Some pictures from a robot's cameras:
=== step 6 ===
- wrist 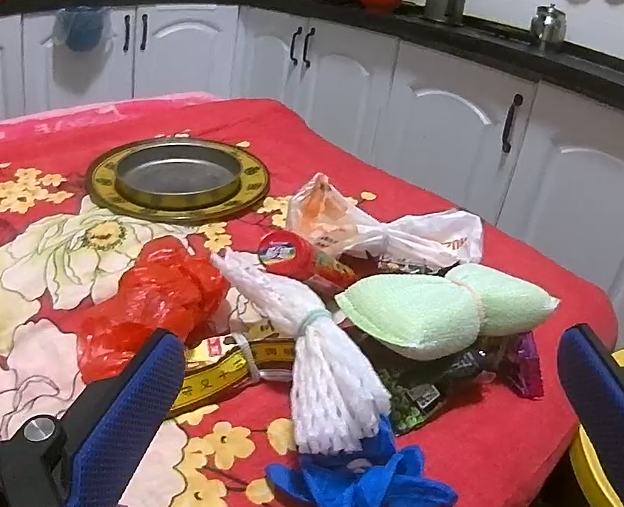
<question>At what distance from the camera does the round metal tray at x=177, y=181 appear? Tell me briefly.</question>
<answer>Around 469 millimeters.</answer>
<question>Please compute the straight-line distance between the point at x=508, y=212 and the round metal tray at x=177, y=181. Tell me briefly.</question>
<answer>Looks like 731 millimeters.</answer>
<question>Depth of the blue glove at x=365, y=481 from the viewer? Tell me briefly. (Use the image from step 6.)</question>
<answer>193 millimeters.</answer>
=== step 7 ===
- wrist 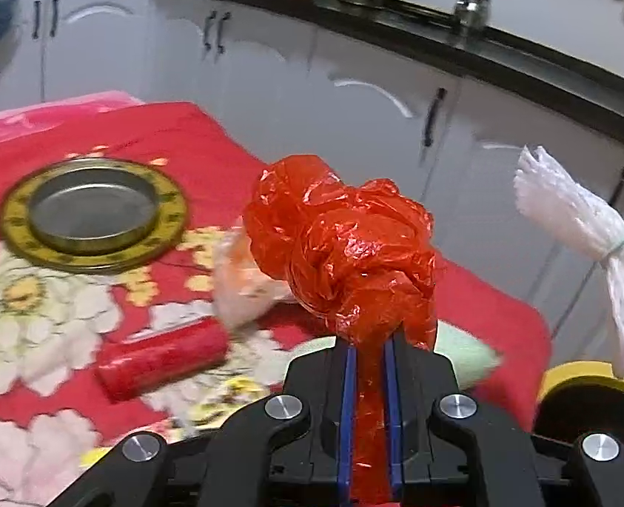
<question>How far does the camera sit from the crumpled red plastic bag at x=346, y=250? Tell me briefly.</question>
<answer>Roughly 131 millimeters.</answer>
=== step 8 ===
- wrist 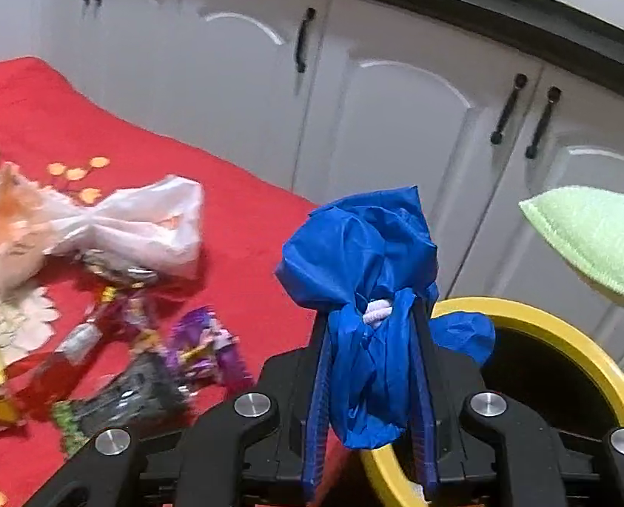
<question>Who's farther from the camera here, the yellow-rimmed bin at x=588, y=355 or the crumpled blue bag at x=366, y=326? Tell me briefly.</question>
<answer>That's the yellow-rimmed bin.</answer>
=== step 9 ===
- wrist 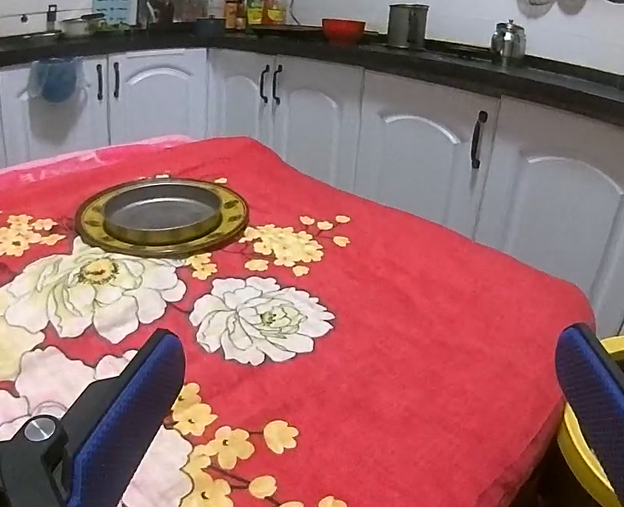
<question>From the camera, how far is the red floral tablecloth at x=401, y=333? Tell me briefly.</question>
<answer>About 355 millimeters.</answer>
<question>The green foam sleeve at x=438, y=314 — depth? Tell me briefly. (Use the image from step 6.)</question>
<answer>Around 243 millimeters.</answer>
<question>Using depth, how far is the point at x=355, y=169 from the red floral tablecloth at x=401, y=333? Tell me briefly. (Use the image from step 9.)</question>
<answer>That's roughly 923 millimeters.</answer>
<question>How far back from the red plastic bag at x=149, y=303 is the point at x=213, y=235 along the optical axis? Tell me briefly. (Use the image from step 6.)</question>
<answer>Roughly 163 millimeters.</answer>
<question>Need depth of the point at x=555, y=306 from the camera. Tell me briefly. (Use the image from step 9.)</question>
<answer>393 millimeters from the camera.</answer>
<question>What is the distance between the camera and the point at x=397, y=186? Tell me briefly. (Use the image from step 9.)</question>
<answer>Looks like 1130 millimeters.</answer>
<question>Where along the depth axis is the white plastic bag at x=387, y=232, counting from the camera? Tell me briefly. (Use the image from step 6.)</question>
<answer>Around 374 millimeters.</answer>
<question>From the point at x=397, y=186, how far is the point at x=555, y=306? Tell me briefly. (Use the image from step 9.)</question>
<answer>Roughly 771 millimeters in a straight line.</answer>
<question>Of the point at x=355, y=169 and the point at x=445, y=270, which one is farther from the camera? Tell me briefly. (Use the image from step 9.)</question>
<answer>the point at x=355, y=169</answer>
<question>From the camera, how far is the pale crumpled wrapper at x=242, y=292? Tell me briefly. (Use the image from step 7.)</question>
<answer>The camera is 324 millimeters from the pale crumpled wrapper at x=242, y=292.</answer>
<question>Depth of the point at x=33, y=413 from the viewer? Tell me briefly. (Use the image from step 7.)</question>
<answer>Roughly 235 millimeters.</answer>
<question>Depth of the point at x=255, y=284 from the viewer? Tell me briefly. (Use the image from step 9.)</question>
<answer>Somewhere near 404 millimeters.</answer>
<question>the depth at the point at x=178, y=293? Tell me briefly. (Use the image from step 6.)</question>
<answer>Approximately 248 millimeters.</answer>
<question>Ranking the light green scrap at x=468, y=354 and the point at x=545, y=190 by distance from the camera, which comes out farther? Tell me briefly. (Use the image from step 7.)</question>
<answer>The light green scrap at x=468, y=354.</answer>
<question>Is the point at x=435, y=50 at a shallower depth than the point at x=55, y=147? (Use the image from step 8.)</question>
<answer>No.</answer>
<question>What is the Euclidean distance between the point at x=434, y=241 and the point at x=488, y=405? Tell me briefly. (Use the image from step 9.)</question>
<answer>Straight line: 242 millimeters.</answer>
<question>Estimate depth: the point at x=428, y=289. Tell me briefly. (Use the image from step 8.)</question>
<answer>125 millimeters from the camera.</answer>
